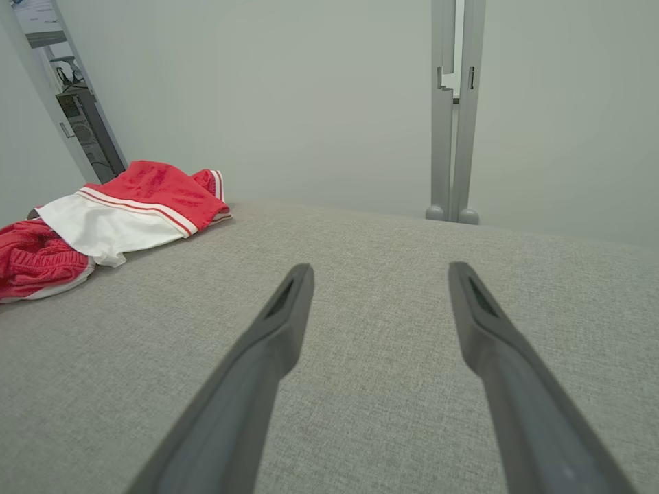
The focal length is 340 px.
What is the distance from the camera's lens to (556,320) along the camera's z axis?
9.23 inches

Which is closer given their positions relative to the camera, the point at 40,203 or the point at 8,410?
the point at 8,410

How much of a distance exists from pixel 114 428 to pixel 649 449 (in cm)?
31.6

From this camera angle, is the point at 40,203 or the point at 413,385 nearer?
the point at 413,385

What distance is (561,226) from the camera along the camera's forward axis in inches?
22.91

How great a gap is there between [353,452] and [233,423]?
0.495 ft

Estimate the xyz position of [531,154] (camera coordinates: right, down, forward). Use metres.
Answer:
(0.351, -0.162, 0.548)

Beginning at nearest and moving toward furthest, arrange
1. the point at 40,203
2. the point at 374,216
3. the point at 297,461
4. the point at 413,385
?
the point at 297,461 < the point at 413,385 < the point at 374,216 < the point at 40,203

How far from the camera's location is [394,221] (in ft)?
1.348

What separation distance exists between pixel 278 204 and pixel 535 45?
0.455 m

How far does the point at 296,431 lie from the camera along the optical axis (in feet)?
0.664

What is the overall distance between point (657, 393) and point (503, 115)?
0.489 metres

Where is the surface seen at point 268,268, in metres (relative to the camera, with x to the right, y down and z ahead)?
(-0.059, 0.022, 0.346)

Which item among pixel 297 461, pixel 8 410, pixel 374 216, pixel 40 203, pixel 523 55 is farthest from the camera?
pixel 40 203

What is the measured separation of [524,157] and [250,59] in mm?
579

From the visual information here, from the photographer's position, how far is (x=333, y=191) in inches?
31.32

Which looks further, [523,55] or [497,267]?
[523,55]

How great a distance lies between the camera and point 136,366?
268mm

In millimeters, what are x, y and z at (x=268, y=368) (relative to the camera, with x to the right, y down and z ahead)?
(-13, 27, 77)

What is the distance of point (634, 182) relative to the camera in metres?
0.489

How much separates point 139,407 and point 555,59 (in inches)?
25.57

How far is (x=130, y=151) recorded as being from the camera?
41.88 inches

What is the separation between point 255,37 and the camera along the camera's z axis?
68.5 cm
